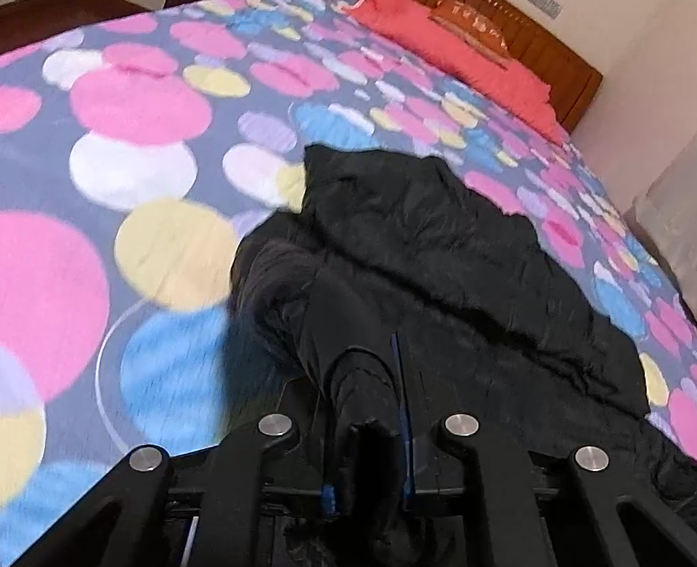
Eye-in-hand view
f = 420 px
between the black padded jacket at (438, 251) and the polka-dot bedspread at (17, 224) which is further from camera black padded jacket
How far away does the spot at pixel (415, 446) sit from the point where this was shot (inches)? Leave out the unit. 3.0
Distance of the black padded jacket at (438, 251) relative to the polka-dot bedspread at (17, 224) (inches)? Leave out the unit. 14.9
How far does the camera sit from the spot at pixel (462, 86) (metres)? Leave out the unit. 1.283
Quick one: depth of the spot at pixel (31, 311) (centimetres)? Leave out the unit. 21.2
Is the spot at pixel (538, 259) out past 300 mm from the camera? Yes.
